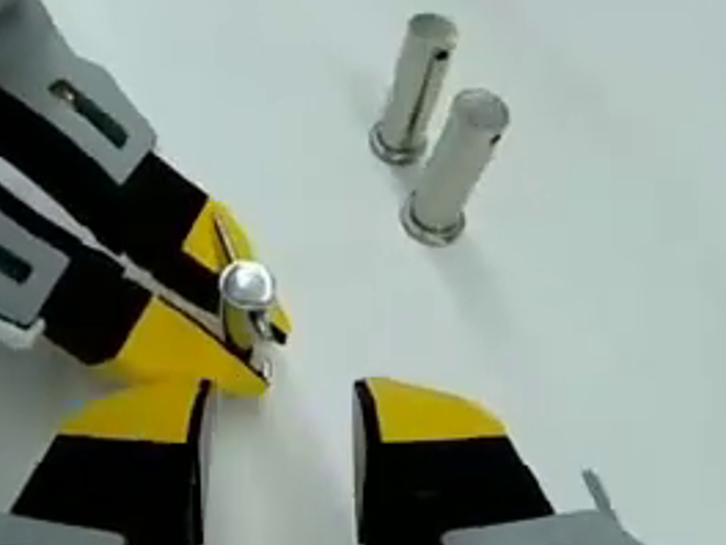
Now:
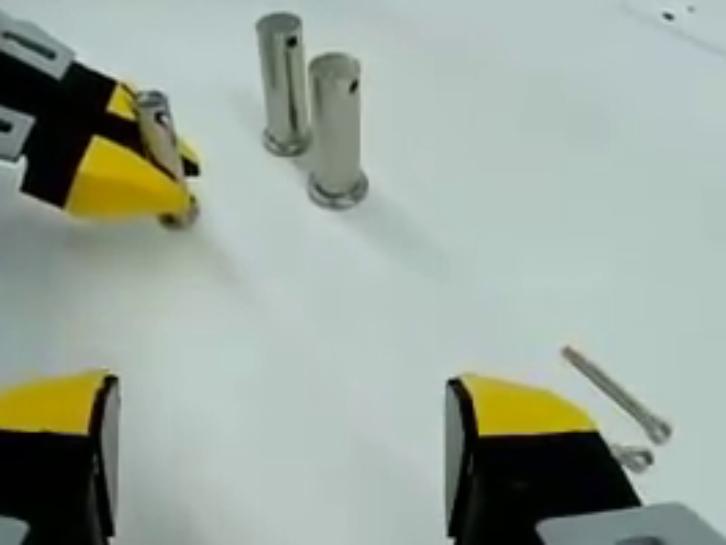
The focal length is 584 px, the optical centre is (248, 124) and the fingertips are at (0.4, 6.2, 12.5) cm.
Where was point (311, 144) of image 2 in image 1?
[419, 158]
